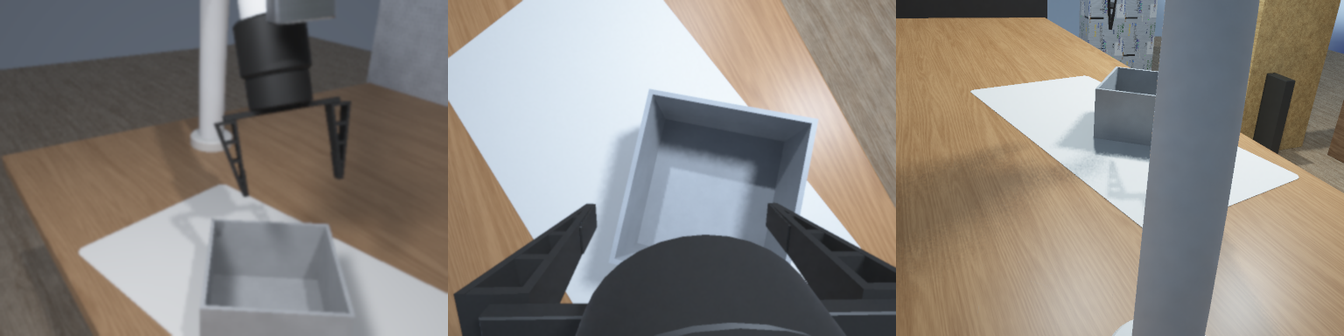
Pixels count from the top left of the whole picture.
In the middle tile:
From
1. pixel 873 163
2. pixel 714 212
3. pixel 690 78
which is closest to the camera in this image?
pixel 714 212

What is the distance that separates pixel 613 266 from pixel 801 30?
114.0 cm

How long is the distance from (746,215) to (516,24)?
37.0 cm

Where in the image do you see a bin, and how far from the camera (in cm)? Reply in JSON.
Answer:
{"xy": [711, 172], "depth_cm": 32.7}

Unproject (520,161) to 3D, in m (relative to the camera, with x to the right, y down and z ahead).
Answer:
(-0.185, -0.008, 0.357)

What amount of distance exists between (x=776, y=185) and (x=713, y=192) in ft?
0.222

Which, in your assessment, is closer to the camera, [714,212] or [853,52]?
[714,212]

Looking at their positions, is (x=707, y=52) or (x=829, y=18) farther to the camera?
(x=829, y=18)

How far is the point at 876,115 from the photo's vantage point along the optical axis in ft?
3.430

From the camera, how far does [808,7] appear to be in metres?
1.109

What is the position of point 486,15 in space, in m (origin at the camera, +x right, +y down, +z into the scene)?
(-0.243, -0.200, 0.383)

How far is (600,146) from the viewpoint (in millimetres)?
347

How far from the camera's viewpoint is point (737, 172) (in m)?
0.324

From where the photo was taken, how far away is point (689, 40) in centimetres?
34.7

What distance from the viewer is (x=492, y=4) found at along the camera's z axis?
38.3 centimetres

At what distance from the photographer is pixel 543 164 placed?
0.353 m

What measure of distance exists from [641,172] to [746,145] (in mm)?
124

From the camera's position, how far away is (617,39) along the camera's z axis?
0.358 meters
